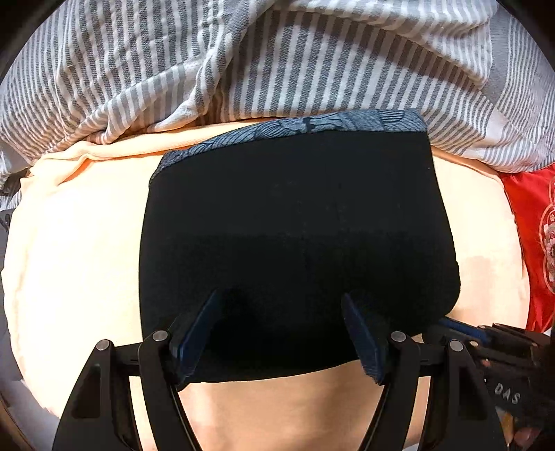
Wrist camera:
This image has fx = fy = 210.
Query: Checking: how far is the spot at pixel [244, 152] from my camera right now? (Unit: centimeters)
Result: 15.2 cm
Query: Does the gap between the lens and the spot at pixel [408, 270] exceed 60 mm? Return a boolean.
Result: true
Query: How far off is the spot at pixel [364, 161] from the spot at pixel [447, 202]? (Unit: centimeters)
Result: 21.0 cm
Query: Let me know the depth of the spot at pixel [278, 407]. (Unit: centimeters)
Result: 16.5 cm
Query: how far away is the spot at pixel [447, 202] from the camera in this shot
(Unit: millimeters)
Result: 241 mm
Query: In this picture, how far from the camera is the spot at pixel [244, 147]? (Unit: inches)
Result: 6.0 in
